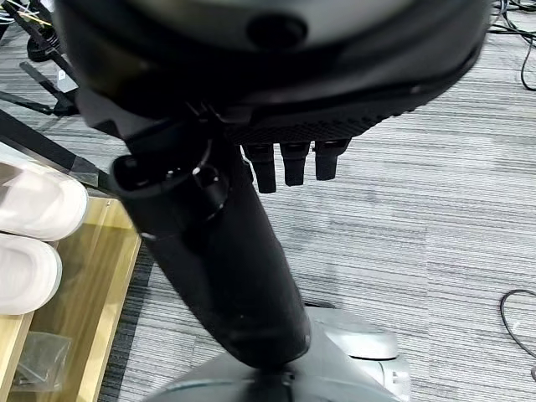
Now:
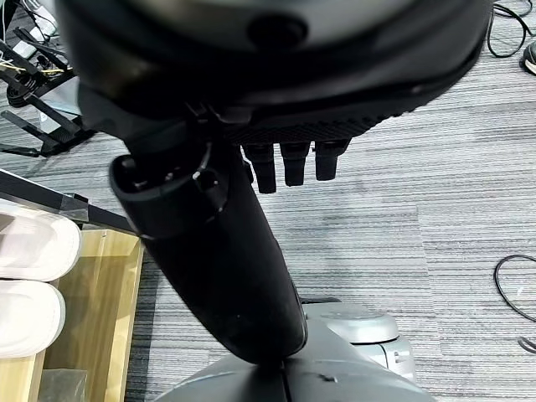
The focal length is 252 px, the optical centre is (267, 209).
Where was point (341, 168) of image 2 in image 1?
[355, 175]
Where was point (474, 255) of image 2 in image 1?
[476, 282]
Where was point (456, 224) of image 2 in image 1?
[463, 249]
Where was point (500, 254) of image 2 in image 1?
[501, 285]
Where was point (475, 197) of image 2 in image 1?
[485, 225]
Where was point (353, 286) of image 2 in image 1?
[350, 294]
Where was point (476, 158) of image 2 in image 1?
[493, 187]
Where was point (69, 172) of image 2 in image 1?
[80, 135]
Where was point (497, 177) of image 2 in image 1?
[510, 209]
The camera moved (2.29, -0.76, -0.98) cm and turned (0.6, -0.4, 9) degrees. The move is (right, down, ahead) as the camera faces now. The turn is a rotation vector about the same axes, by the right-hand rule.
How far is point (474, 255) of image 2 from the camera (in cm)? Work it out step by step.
Same point in image 1: (476, 282)
Lens distortion: small
Corrected for the turn = (476, 282) rotated by (-0.6, 0.4, -9) degrees = (489, 251)
Disparity in x = 489 - 474 = 15 px
Pixels from centre = 489 - 267 = 222 px
Depth = (focal length * move right - pixels from centre * move ahead) / disparity = (252 * 2.29 - 222 * (-0.98)) / 15 = (577.08 - (-217.56)) / 15 = 794.64 / 15 = 53.0 cm
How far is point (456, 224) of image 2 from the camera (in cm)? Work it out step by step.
Same point in image 1: (463, 249)
Lens distortion: small
Corrected for the turn = (463, 249) rotated by (-0.6, 0.4, -9) degrees = (470, 220)
Disparity in x = 470 - 456 = 14 px
Pixels from centre = 470 - 267 = 203 px
Depth = (focal length * move right - pixels from centre * move ahead) / disparity = (252 * 2.29 - 203 * (-0.98)) / 14 = (577.08 - (-198.94)) / 14 = 776.02 / 14 = 55.4 cm
